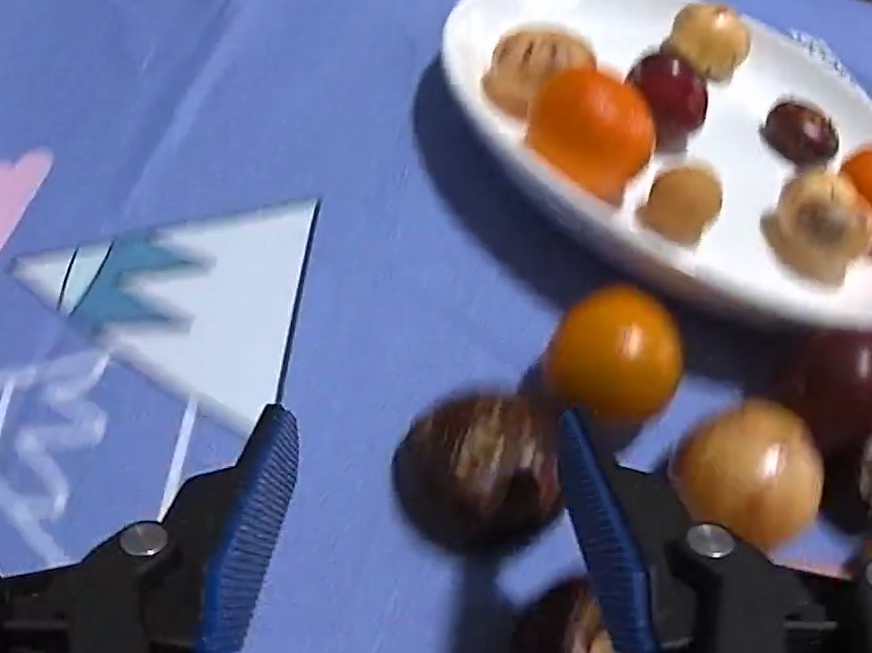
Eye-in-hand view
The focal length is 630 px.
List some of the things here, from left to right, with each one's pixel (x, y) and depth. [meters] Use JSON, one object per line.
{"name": "dark brown round fruit", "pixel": [483, 467], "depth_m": 0.139}
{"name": "orange fruit", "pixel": [589, 125], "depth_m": 0.198}
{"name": "orange fruit", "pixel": [615, 356], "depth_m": 0.151}
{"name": "dark brown round fruit", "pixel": [676, 95], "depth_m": 0.236}
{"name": "yellow onion", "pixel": [754, 470], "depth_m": 0.131}
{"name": "dark brown round fruit", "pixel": [799, 131], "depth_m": 0.263}

